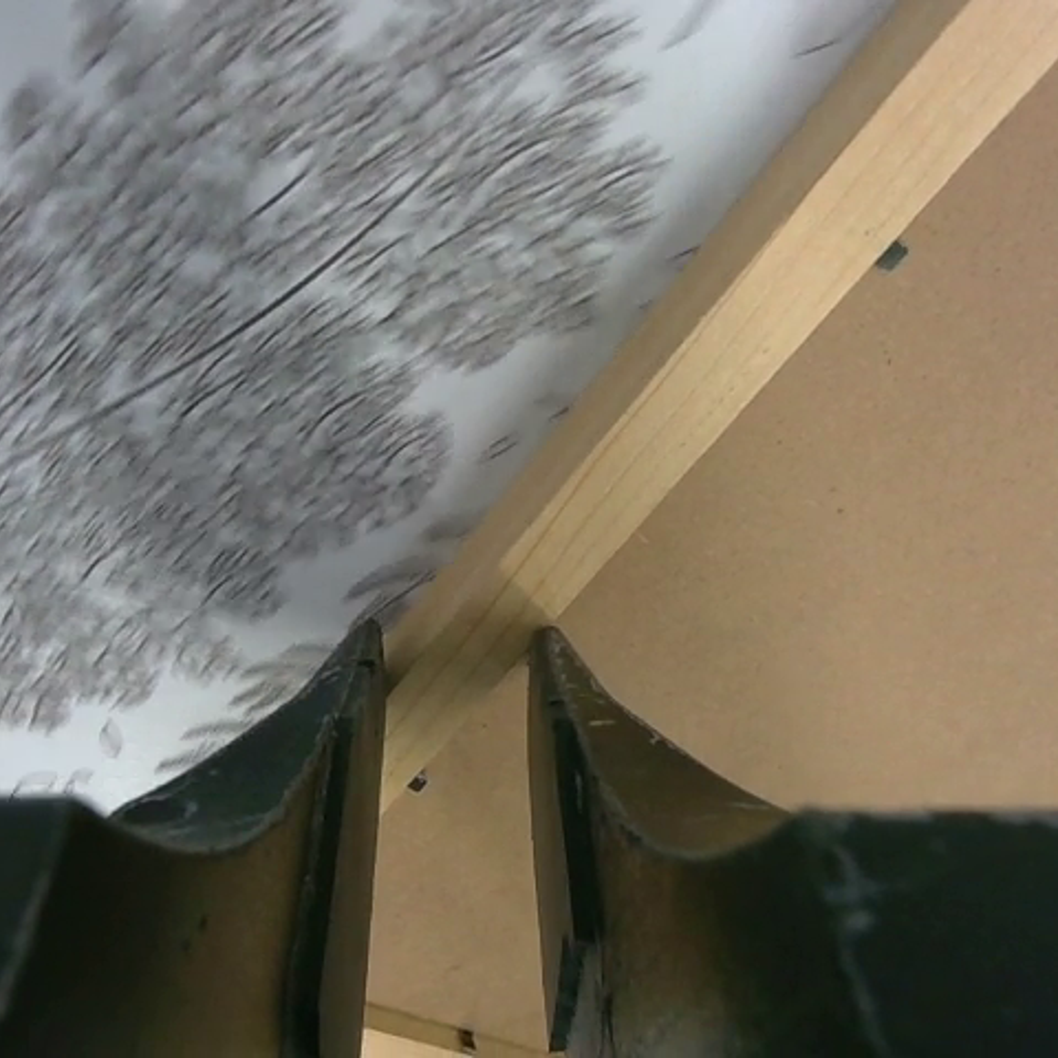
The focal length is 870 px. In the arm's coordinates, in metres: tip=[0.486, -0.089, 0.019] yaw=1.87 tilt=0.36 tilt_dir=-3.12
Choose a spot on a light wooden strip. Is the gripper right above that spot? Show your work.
Light wooden strip: at (946, 67)
Spot straight below the gripper: (455, 645)
Offset right in the image ≈ 0.065 m
Offset up in the image ≈ 0.089 m
Image right, in the arm's axes = (cos(yaw), sin(yaw)) = (cos(1.87), sin(1.87)) = (-0.295, 0.956)
Image up, in the arm's axes = (-sin(yaw), cos(yaw)) = (-0.956, -0.295)
Move = offset right × image right + offset up × image up = 0.065 × (-0.295, 0.956) + 0.089 × (-0.956, -0.295) = (-0.104, 0.036) m
Goal = tip + move = (0.486, -0.089) + (-0.104, 0.036) = (0.382, -0.053) m
Distance to move = √((-0.104)² + 0.036²) = 0.110 m
Lined up (within 0.02 m)? 0.110 ≥ 0.02, so no
